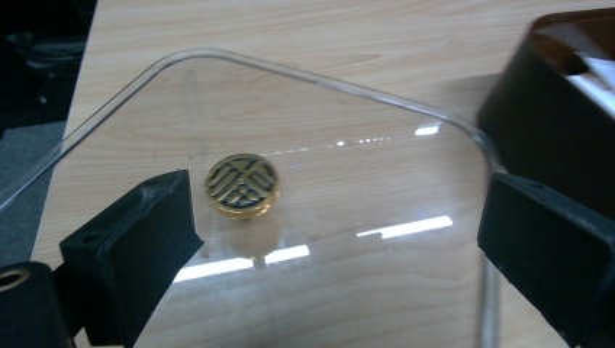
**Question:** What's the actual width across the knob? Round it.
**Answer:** 3 cm

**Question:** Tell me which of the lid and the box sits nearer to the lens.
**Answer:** the box

